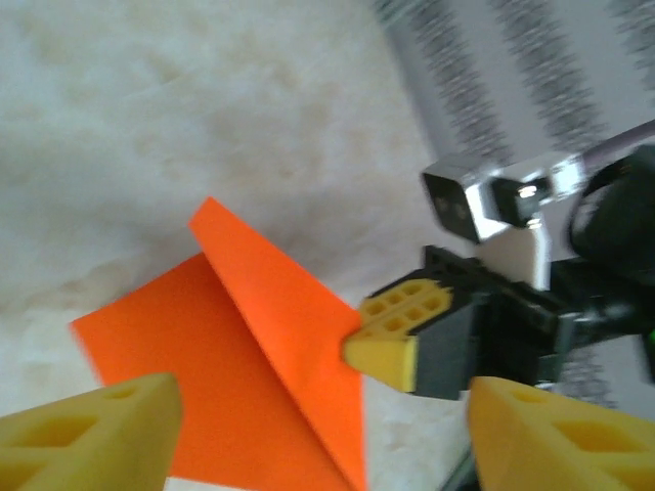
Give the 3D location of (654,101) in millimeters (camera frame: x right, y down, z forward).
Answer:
(473, -209, 565)

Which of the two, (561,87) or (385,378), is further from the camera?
(561,87)

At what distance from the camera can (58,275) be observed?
0.23 meters

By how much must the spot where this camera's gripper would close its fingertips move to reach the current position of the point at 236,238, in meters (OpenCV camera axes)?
(-0.040, -0.039, 0.094)

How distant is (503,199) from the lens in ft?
0.64

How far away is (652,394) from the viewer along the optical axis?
0.60 metres

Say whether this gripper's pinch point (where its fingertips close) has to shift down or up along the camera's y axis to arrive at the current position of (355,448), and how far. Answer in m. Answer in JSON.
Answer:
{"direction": "down", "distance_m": 0.083}

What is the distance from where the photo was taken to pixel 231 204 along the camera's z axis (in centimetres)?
34.5

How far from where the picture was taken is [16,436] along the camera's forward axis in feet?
0.21

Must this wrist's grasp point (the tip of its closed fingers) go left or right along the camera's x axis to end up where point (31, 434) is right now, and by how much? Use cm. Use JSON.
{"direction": "left", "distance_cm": 5.0}

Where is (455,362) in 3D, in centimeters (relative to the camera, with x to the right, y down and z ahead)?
(7.0, 5.9, 20.8)

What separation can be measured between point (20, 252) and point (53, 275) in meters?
0.02

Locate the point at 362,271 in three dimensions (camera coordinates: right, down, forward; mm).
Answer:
(47, 25, 449)

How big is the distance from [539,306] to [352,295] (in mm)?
238

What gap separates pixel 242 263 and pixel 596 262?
0.667ft

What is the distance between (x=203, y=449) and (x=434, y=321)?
0.490 ft

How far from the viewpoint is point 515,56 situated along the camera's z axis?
0.67 m

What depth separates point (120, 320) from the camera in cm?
23.7

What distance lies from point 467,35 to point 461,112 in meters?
0.13

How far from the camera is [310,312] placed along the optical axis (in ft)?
0.68

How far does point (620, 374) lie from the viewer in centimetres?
62.7

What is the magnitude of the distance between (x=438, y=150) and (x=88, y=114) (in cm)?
63.0

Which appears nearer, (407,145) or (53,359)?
(53,359)

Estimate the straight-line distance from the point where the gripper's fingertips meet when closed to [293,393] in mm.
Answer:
128

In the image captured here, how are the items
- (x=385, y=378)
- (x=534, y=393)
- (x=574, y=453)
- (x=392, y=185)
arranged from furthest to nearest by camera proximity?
(x=392, y=185)
(x=385, y=378)
(x=534, y=393)
(x=574, y=453)

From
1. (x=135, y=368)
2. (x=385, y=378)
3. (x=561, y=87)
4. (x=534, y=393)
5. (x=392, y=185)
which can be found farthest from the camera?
(x=561, y=87)

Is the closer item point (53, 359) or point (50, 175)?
point (53, 359)
